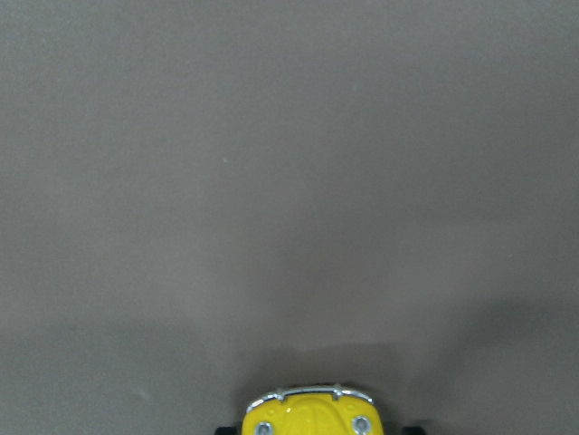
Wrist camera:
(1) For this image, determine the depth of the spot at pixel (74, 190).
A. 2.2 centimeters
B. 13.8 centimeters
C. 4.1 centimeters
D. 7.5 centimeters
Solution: B
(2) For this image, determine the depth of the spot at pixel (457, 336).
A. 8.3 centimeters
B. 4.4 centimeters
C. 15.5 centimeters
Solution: C
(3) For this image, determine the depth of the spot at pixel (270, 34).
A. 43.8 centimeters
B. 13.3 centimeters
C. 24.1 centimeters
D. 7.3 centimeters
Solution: B
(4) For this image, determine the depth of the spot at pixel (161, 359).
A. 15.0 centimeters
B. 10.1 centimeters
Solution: A
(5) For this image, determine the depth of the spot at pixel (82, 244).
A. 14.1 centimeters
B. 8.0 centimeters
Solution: A
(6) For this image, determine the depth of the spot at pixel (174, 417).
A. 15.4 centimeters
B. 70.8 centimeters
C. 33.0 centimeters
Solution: A
